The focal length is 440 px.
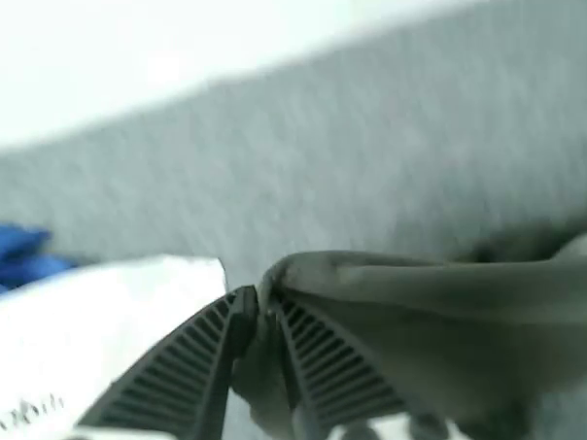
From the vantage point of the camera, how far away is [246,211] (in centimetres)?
38.0

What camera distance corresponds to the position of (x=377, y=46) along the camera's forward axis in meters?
0.409

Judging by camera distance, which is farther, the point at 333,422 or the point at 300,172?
the point at 300,172

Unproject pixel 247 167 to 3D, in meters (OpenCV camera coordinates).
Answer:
(-0.041, -0.047, 0.392)

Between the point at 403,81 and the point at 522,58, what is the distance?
101 millimetres

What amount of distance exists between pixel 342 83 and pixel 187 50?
0.150 meters

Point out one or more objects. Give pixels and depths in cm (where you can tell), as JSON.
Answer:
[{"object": "blue garment", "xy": [11, 255], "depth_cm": 38.4}, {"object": "white shirt", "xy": [85, 329]}, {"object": "olive shirt", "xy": [433, 329]}]

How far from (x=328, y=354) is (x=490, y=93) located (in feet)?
1.156

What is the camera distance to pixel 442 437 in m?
0.076

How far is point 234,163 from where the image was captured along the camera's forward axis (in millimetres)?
395

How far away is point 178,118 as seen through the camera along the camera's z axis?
0.411 meters

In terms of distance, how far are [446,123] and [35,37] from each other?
0.394m

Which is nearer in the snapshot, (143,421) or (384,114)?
(143,421)

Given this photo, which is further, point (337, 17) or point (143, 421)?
point (337, 17)

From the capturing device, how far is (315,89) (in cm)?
40.4

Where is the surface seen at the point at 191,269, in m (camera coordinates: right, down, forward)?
(-0.082, 0.040, 0.356)

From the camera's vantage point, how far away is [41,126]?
0.424 m

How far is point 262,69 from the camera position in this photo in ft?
1.359
